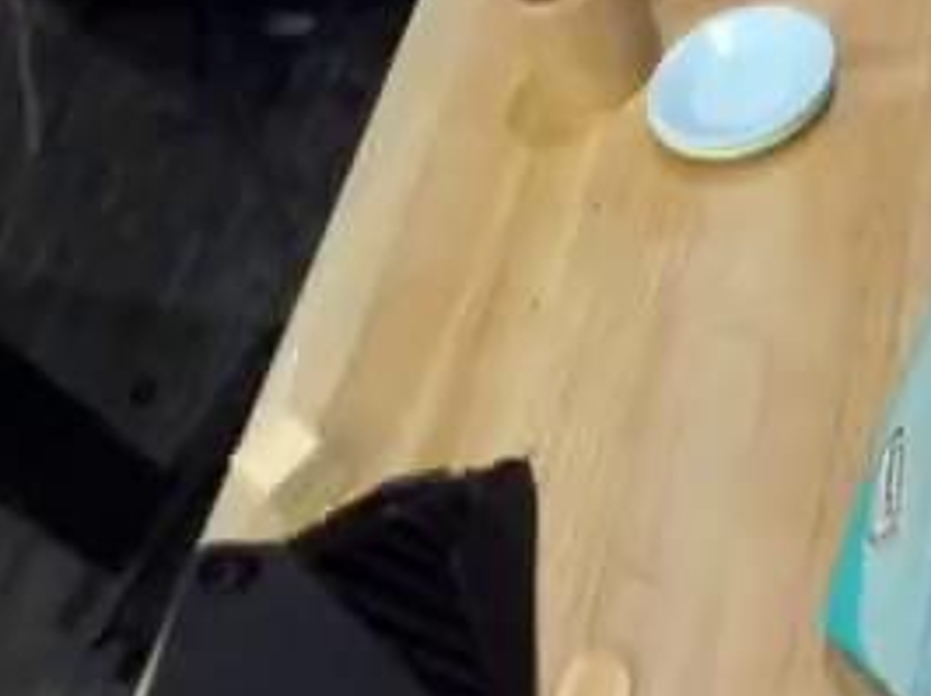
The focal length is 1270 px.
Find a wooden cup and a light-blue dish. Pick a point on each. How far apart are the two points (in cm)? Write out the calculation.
Wooden cup: at (593, 29), depth: about 53.9 cm
Light-blue dish: at (747, 71), depth: about 53.6 cm
Gap in the image plane: about 6.7 cm
Depth gap = 53.9 - 53.6 = 0.3 cm
Straight-line distance = sqrt(gap in the image plane^2 + depth gap^2) = sqrt(6.7^2 + 0.3^2) = 6.7 cm
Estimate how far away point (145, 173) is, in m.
2.224
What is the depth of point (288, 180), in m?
2.062
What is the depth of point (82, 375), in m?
1.991
